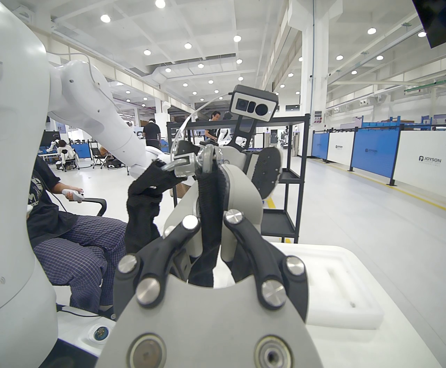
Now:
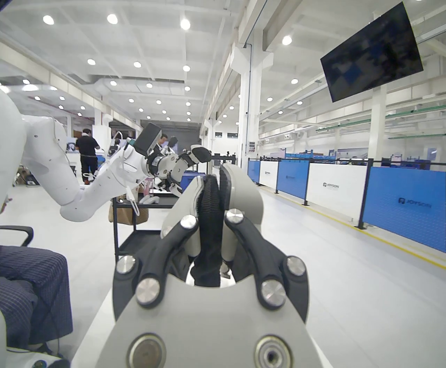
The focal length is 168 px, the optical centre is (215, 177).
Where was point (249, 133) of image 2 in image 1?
[314, 101]
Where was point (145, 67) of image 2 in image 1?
[195, 47]
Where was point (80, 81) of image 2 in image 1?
[140, 73]
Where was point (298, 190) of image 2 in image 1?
[381, 167]
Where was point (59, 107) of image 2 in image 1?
[127, 101]
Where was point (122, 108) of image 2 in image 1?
[178, 93]
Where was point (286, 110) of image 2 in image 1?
[362, 70]
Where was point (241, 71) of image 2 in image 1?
[302, 28]
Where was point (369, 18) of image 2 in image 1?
out of view
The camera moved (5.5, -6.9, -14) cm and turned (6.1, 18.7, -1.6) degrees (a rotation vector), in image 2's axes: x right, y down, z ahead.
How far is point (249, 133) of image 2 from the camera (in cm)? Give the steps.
In image 1: (314, 101)
Lens distortion: too large to triangulate
Depth ~ 504.4 cm
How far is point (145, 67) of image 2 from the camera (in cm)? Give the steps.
In image 1: (195, 47)
Lens distortion: too large to triangulate
Depth ~ 518.5 cm
